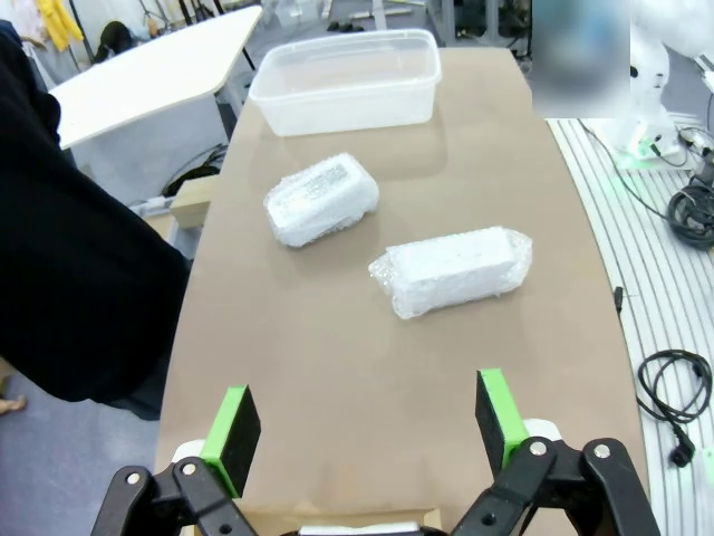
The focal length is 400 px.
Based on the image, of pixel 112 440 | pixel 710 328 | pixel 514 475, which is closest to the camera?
pixel 514 475

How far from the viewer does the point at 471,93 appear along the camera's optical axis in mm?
712

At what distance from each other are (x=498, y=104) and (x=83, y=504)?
6.645 feet

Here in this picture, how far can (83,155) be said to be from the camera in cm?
252.7

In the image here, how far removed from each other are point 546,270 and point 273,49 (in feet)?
2.14

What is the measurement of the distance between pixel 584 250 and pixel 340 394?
37.7 centimetres

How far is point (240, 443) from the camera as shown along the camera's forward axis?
0.12 m

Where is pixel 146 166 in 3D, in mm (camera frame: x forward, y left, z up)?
(2250, 1345, 677)

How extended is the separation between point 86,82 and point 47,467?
172.3 centimetres

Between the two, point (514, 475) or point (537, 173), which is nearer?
point (514, 475)

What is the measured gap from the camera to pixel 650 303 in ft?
1.89

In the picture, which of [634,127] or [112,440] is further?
[112,440]

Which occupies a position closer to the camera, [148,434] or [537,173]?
[537,173]

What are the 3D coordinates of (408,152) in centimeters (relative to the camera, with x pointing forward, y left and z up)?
(64.5, -8.0, 20.1)

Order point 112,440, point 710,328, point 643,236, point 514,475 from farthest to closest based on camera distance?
point 112,440
point 643,236
point 710,328
point 514,475

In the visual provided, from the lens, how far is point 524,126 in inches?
25.44

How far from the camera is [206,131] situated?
2318mm

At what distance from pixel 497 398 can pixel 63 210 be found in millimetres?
621

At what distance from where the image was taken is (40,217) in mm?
443

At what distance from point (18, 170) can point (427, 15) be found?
324.5 cm

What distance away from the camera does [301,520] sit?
1.260ft

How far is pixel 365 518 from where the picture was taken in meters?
0.38

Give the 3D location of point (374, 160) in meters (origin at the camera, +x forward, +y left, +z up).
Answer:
(0.645, -0.023, 0.187)
